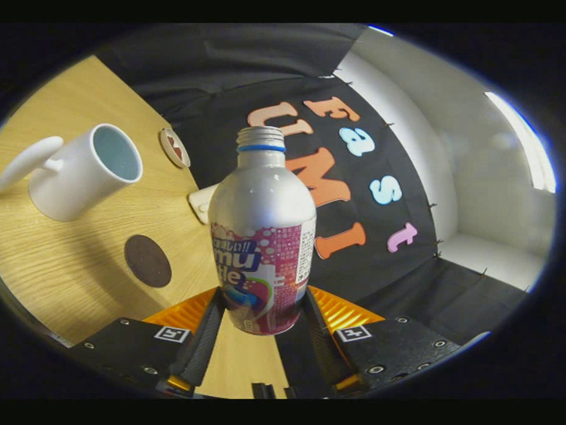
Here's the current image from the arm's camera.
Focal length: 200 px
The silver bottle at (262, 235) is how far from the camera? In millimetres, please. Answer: 97 mm
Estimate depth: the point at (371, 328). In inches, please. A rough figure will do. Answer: 3 in
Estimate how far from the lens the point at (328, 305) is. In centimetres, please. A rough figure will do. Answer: 11 cm
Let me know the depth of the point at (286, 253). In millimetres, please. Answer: 104 mm
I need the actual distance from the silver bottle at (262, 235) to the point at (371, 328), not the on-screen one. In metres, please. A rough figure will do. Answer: 0.08 m
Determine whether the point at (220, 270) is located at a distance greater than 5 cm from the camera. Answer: yes
